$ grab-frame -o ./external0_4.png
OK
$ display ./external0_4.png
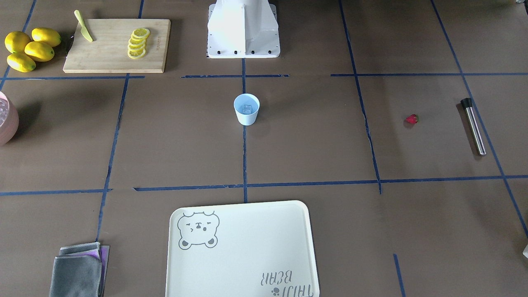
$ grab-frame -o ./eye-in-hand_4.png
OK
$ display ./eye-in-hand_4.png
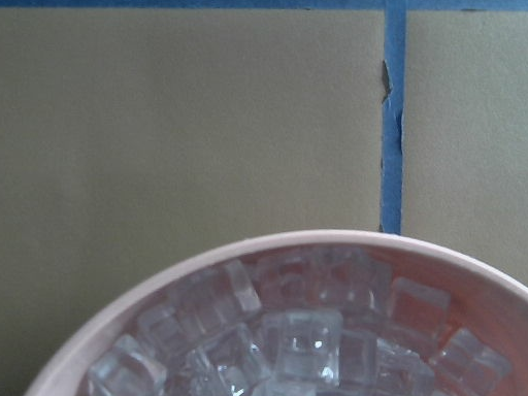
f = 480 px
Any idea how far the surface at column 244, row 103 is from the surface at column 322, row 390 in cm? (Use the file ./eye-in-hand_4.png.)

13.0 cm

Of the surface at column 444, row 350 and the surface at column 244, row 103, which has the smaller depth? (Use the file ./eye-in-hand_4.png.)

the surface at column 444, row 350

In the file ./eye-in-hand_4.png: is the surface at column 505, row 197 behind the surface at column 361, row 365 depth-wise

yes

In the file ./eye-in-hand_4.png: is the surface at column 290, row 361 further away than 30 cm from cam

no

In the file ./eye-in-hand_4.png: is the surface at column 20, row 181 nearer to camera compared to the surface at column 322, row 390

no

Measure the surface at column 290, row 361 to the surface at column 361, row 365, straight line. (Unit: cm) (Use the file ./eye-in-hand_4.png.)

3.3 cm

